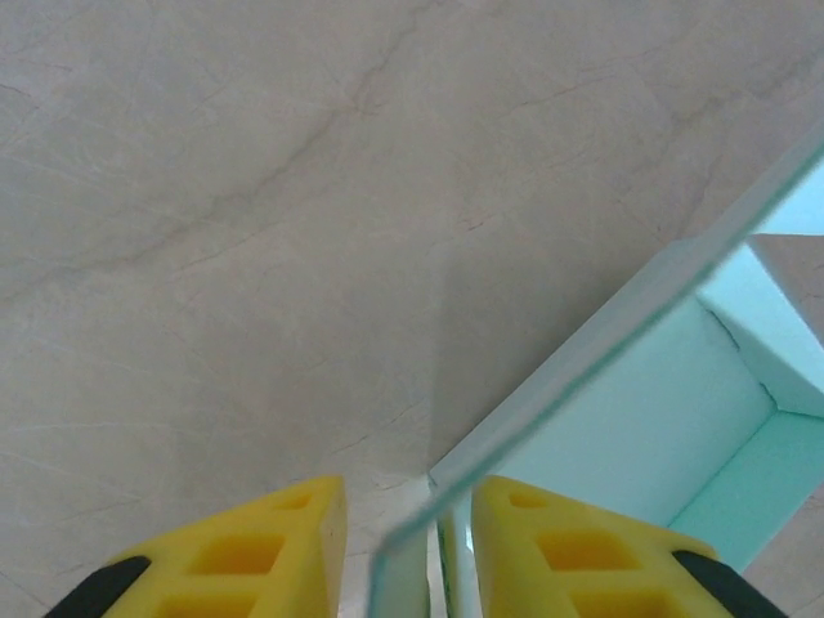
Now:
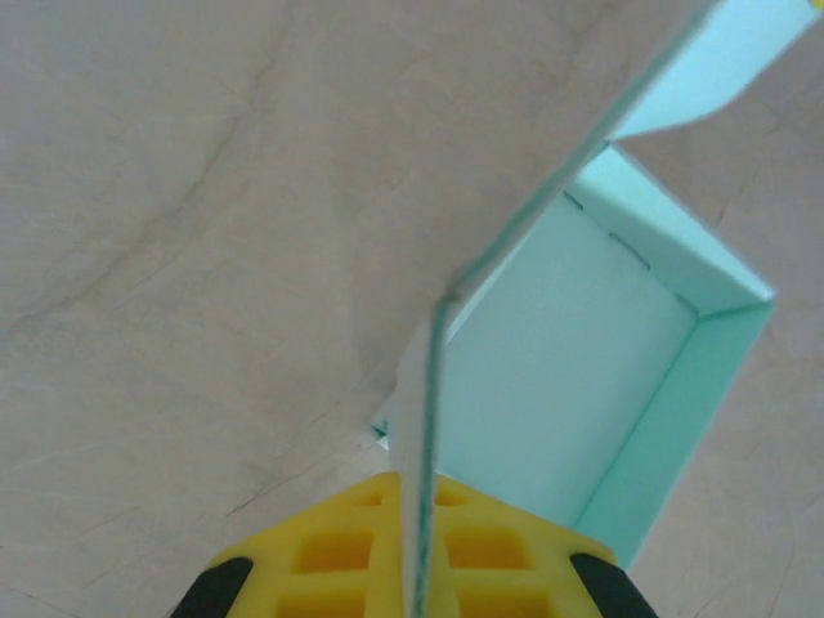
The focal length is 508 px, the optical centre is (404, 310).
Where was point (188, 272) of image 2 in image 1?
[248, 263]
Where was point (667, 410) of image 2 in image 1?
[673, 516]
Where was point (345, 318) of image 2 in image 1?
[395, 351]
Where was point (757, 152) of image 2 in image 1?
[807, 283]
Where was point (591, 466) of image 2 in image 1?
hidden
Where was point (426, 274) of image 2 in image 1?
[483, 326]
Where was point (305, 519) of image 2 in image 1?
on the gripper
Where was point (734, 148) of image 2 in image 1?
[788, 274]
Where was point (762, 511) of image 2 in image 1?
out of view
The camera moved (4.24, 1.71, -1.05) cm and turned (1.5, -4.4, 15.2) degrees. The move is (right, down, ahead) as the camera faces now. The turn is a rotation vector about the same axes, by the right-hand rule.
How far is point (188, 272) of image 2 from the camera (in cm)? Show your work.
Match in image 1: (248, 263)
Lens distortion: small
With the camera's turn undone = (248, 263) rotated by (-1.5, 4.4, -15.2) degrees = (285, 314)
Shift in x = 285 − 188 = 97 px
Pixels from centre = 285 − 404 = -119 px
Depth = (focal length × move right − pixels from centre × move ahead) ÷ shift = (508 × 4.24 − (-119) × (-1.05)) ÷ 97 = (2153.92 − 124.95) ÷ 97 = 2028.97 ÷ 97 = 20.9 cm
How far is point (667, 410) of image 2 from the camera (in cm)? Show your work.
Match in image 1: (673, 516)
Lens distortion: small
With the camera's turn undone = (673, 516) rotated by (-1.5, 4.4, -15.2) degrees = (778, 454)
Shift in x = 778 − 667 = 111 px
Pixels from centre = 778 − 404 = 374 px
Depth = (focal length × move right − pixels from centre × move ahead) ÷ shift = (508 × 4.24 − 374 × (-1.05)) ÷ 111 = (2153.92 − (-392.7)) ÷ 111 = 2546.62 ÷ 111 = 22.9 cm
